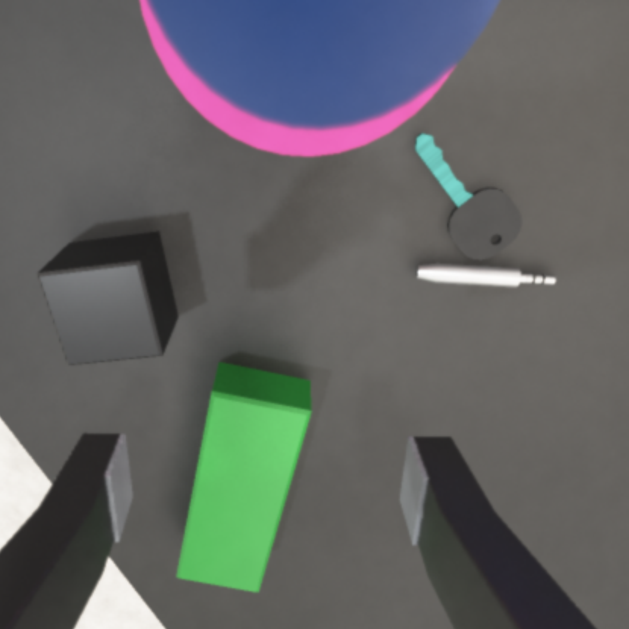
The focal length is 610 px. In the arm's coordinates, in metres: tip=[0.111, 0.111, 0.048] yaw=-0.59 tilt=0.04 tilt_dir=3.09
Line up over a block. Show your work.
Block: at (243, 475)
Spot straight below the gripper: (276, 311)
Gap right in the image: about -0.012 m
Gap up in the image: about -0.061 m
Image right, in the arm's axes = (cos(yaw), sin(yaw)) = (cos(-0.59), sin(-0.59)) = (0.831, -0.556)
Image up, in the arm's axes = (-sin(yaw), cos(yaw)) = (0.556, 0.831)
Move = gap right * image right + gap up * image up = -0.012 * (0.831, -0.556) + (-0.061) * (0.556, 0.831) = (-0.044, -0.044) m
New position = tip + move = (0.111, 0.111) + (-0.044, -0.044) = (0.067, 0.067) m
Distance to move = sqrt((-0.044)^2 + (-0.044)^2) = 0.062 m
Lined up to begin with (within 0.02 m)? 0.062 >= 0.02, so no
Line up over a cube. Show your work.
Cube: at (111, 299)
Spot straight below the gripper: (276, 311)
Gap right in the image: about -0.055 m
Gap up in the image: about 0.019 m
Image right, in the arm's axes = (cos(yaw), sin(yaw)) = (cos(-0.59), sin(-0.59)) = (0.831, -0.556)
Image up, in the arm's axes = (-sin(yaw), cos(yaw)) = (0.556, 0.831)
Move = gap right * image right + gap up * image up = -0.055 * (0.831, -0.556) + 0.019 * (0.556, 0.831) = (-0.035, 0.046) m
New position = tip + move = (0.111, 0.111) + (-0.035, 0.046) = (0.076, 0.157) m
Distance to move = sqrt((-0.035)^2 + 0.046^2) = 0.058 m
Lined up to begin with (within 0.02 m)? 0.058 >= 0.02, so no
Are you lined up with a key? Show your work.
Key: at (473, 208)
Spot straight below the gripper: (276, 311)
Gap right in the image: about 0.069 m
Gap up in the image: about 0.043 m
Image right, in the arm's axes = (cos(yaw), sin(yaw)) = (cos(-0.59), sin(-0.59)) = (0.831, -0.556)
Image up, in the arm's axes = (-sin(yaw), cos(yaw)) = (0.556, 0.831)
Move = gap right * image right + gap up * image up = 0.069 * (0.831, -0.556) + 0.043 * (0.556, 0.831) = (0.081, -0.003) m
New position = tip + move = (0.111, 0.111) + (0.081, -0.003) = (0.192, 0.108) m
Distance to move = sqrt(0.081^2 + (-0.003)^2) = 0.081 m
Lined up (within 0.02 m)? 0.081 >= 0.02, so no
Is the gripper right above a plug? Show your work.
Plug: at (479, 275)
Spot straight below the gripper: (276, 311)
Gap right in the image: about 0.075 m
Gap up in the image: about 0.020 m
Image right, in the arm's axes = (cos(yaw), sin(yaw)) = (cos(-0.59), sin(-0.59)) = (0.831, -0.556)
Image up, in the arm's axes = (-sin(yaw), cos(yaw)) = (0.556, 0.831)
Move = gap right * image right + gap up * image up = 0.075 * (0.831, -0.556) + 0.020 * (0.556, 0.831) = (0.073, -0.025) m
New position = tip + move = (0.111, 0.111) + (0.073, -0.025) = (0.184, 0.086) m
Distance to move = sqrt(0.073^2 + (-0.025)^2) = 0.077 m
Lined up (within 0.02 m)? 0.077 >= 0.02, so no
